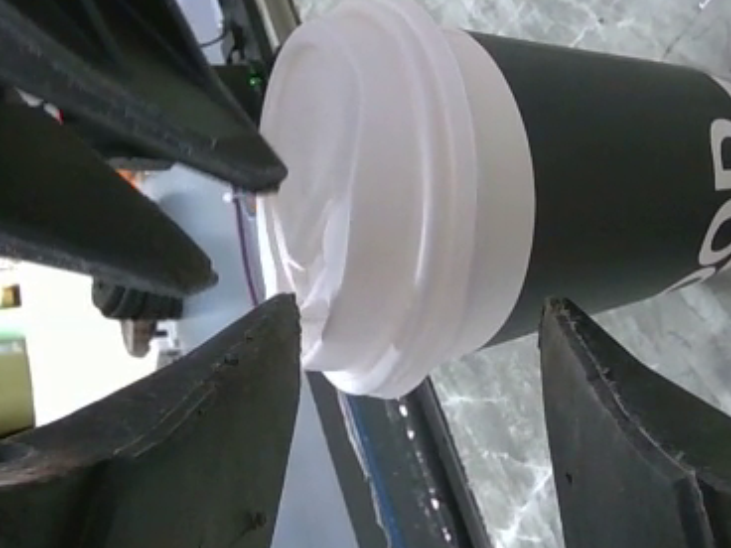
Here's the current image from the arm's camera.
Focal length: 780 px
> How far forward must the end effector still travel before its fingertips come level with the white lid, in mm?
10 millimeters.
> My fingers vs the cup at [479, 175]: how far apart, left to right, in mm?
11 millimeters right.
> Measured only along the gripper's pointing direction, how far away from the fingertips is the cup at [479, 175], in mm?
19 millimeters.
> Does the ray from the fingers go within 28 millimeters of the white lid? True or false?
True.
